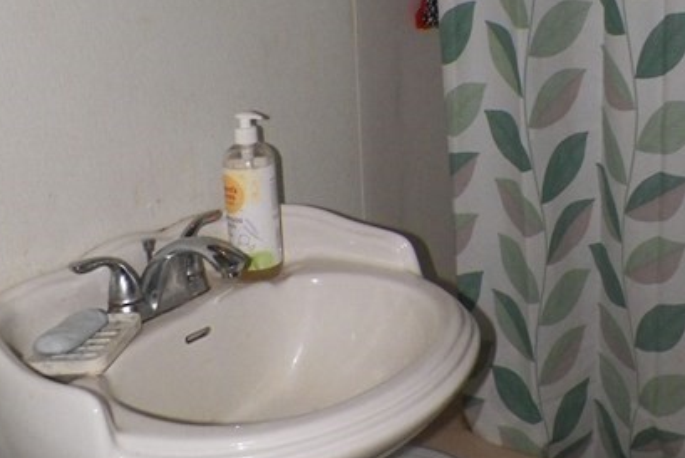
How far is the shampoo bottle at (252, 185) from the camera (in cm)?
124.5
